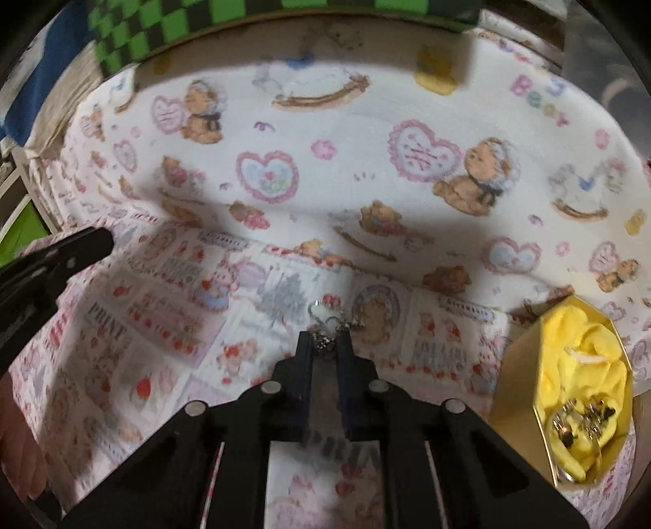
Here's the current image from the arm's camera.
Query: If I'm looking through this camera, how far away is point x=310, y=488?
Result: About 8 centimetres.
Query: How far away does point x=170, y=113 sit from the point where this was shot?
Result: That's 10 centimetres.
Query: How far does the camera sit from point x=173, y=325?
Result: It's roughly 13 centimetres from the lens.
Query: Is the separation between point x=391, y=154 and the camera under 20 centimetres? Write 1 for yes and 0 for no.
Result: 1
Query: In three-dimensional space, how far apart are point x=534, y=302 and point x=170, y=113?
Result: About 25 centimetres, straight-line.
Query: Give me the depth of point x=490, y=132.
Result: Maybe 7 centimetres.
